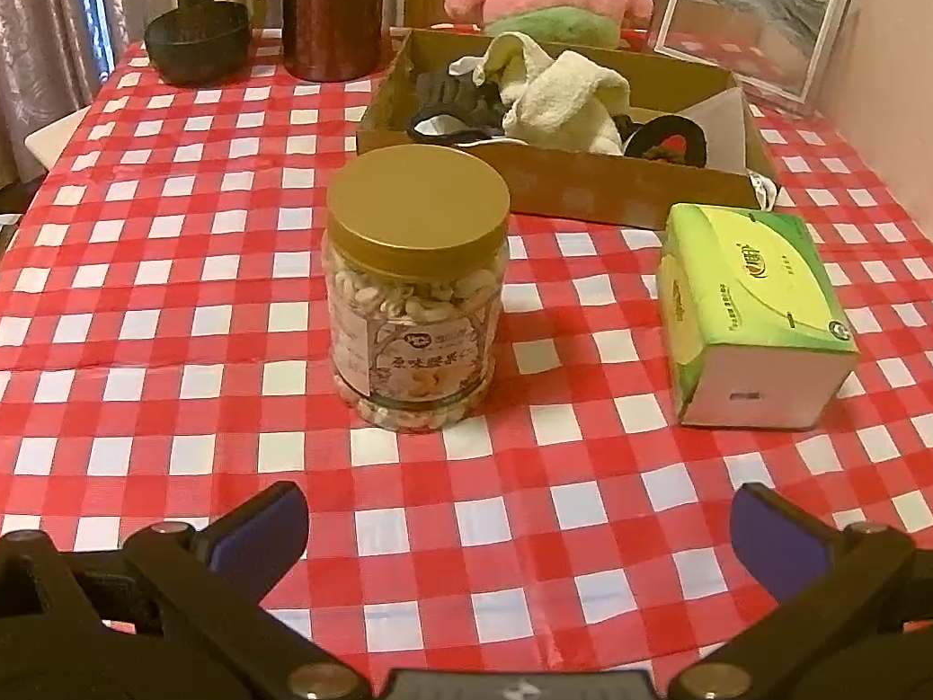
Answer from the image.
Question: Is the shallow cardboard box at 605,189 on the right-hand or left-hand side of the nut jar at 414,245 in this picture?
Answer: right

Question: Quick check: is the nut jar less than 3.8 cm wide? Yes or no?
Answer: no

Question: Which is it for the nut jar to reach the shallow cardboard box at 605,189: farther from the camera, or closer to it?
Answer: farther

